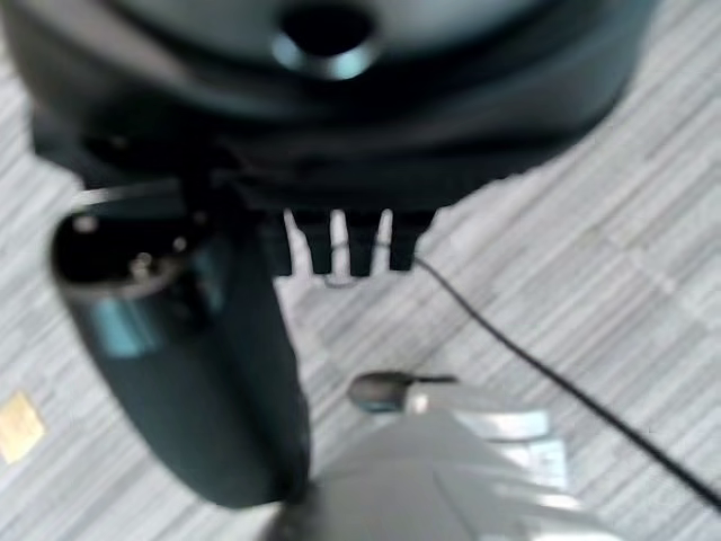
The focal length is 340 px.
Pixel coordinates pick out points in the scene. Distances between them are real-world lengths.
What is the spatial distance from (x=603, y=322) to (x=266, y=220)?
0.666 meters

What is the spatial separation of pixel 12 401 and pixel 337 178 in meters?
1.009

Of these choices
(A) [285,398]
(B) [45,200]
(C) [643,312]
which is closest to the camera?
(A) [285,398]

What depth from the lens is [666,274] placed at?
1.932ft

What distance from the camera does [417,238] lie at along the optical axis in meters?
0.121

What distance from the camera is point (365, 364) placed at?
61.4cm

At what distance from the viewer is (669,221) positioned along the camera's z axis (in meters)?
0.600

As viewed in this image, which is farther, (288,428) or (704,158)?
(704,158)

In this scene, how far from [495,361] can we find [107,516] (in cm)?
76.1

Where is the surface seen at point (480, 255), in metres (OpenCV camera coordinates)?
(0.220, -0.049, 0.620)

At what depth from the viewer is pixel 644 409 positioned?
0.566m

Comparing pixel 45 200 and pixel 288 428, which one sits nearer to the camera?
pixel 288 428

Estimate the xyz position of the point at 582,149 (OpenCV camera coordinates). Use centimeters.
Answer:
(41.1, -24.5, 62.7)

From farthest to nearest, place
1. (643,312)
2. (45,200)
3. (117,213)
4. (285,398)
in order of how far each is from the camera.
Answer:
1. (45,200)
2. (643,312)
3. (285,398)
4. (117,213)

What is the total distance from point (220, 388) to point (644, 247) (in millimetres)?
751

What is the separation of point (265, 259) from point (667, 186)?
796 millimetres

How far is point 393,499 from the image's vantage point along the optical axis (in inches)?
4.71

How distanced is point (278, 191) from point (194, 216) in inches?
0.70

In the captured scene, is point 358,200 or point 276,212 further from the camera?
point 276,212

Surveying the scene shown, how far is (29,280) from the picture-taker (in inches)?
28.73

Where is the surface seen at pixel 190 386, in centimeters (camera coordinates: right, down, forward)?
(-3.4, 2.1, 6.9)

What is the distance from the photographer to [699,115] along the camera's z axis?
0.612 metres

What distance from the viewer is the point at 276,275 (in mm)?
148
